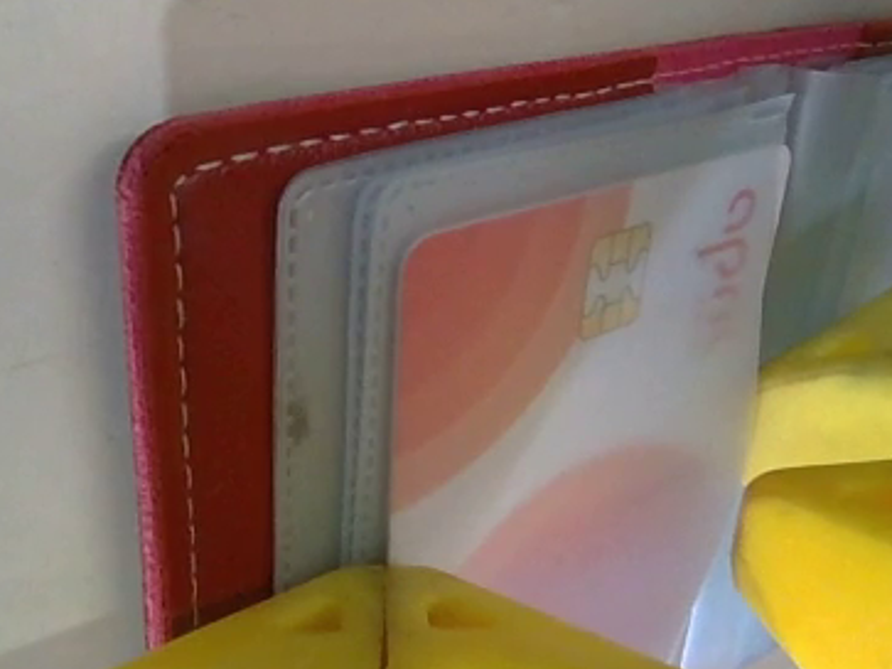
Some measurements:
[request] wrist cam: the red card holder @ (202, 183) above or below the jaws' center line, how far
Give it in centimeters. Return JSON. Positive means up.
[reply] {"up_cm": 4.7}
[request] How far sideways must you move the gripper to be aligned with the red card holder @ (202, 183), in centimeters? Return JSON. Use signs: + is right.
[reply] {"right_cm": -1.4}
